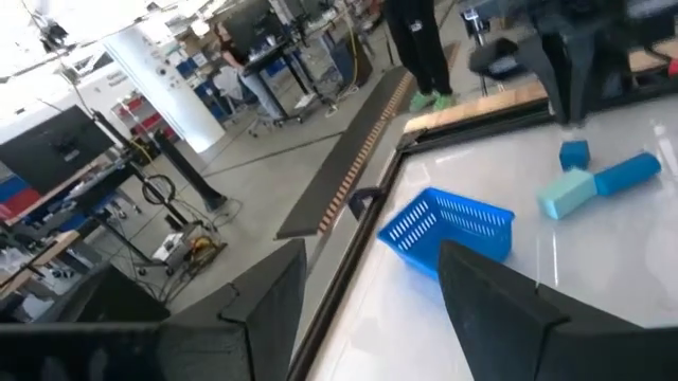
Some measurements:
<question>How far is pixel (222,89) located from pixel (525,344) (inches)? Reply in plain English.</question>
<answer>The actual distance between pixel (222,89) and pixel (525,344) is close to 220.1in.</answer>
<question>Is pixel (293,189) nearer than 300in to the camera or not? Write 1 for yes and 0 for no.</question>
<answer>1</answer>
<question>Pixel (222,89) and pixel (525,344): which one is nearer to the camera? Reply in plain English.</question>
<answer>Pixel (222,89) and pixel (525,344) differ in depth, and the closer of them is pixel (525,344).</answer>
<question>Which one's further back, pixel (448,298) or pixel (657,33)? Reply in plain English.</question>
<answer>Between pixel (448,298) and pixel (657,33), the one lying at greater depth is pixel (657,33).</answer>
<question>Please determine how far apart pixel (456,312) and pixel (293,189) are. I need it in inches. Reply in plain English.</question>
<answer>Pixel (456,312) and pixel (293,189) are 118.2in apart.</answer>
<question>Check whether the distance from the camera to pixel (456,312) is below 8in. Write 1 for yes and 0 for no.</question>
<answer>1</answer>
